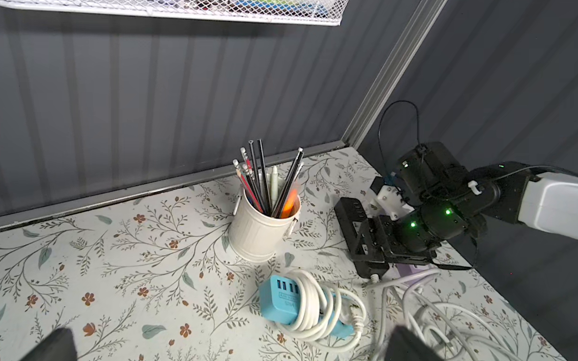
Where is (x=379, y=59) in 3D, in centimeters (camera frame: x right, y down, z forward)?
(20.3, -26.5, 77.9)

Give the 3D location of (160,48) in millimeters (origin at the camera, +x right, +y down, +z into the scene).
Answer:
(-187, -180, 424)

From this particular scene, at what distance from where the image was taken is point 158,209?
537 mm

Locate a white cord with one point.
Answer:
(314, 312)

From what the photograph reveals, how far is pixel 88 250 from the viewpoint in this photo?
441 millimetres

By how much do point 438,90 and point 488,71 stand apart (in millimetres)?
93

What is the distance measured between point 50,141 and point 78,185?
0.338 ft

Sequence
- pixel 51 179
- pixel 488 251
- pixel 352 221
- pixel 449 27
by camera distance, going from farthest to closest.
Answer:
pixel 488 251
pixel 449 27
pixel 352 221
pixel 51 179

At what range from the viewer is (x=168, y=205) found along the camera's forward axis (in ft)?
1.810

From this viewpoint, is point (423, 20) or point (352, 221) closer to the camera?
point (352, 221)

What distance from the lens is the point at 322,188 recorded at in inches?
29.36

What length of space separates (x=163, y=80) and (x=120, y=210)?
22.3 centimetres

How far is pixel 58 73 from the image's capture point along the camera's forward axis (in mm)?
358

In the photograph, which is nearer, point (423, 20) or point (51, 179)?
point (51, 179)

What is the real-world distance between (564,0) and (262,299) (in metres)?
0.666

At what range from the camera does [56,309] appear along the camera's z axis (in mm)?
377

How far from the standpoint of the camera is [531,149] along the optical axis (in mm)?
677

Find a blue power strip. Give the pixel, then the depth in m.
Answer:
(281, 298), 0.453 m

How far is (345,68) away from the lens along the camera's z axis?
72.3 centimetres

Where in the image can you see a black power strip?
(351, 214)
